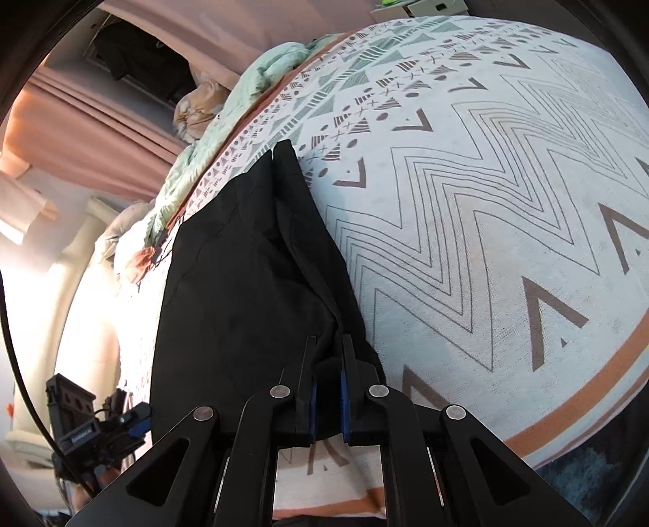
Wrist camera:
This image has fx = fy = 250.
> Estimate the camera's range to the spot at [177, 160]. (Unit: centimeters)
115.8 centimeters
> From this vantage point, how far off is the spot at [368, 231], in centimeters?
19.0 centimeters
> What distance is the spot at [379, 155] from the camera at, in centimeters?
21.2 centimeters
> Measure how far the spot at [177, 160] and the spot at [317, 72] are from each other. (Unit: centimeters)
112.6 centimeters
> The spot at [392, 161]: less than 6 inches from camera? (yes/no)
No
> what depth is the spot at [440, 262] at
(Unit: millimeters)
147 millimeters
